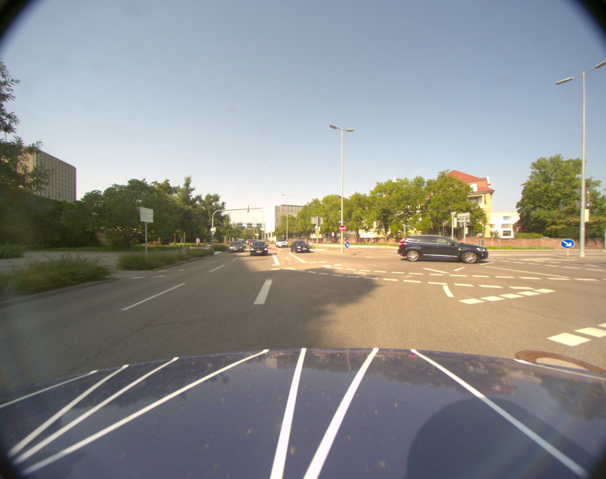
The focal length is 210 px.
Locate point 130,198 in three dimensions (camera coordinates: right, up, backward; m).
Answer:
(-18.05, 4.53, -22.11)

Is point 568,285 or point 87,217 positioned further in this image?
point 87,217

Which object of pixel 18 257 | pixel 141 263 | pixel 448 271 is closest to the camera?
pixel 448 271

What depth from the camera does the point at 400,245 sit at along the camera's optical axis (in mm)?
13368

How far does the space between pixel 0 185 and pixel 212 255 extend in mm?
18083

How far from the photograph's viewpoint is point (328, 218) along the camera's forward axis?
3078 inches

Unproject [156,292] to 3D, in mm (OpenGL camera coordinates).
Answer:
(-4829, -1665, -6978)

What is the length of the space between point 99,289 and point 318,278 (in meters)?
8.02

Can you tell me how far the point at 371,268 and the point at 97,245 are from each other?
34086 millimetres

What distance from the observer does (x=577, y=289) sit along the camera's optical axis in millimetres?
6415

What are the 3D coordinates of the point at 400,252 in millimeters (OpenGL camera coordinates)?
(6013, -660, -13280)

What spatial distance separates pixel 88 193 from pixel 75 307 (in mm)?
23852

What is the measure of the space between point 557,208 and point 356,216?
47.7 meters

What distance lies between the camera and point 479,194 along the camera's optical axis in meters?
57.8

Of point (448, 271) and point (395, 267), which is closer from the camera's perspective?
point (448, 271)

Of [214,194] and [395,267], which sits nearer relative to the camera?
[395,267]

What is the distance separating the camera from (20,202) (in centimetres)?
609

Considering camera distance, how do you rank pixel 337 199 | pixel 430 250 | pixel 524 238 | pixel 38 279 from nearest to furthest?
pixel 38 279
pixel 430 250
pixel 524 238
pixel 337 199

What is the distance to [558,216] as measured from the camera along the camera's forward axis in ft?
157

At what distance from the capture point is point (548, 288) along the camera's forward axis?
6.58 meters

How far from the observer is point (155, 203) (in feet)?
74.2

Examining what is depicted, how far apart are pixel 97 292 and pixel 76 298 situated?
73 cm

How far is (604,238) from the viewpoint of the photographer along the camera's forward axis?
41112 millimetres
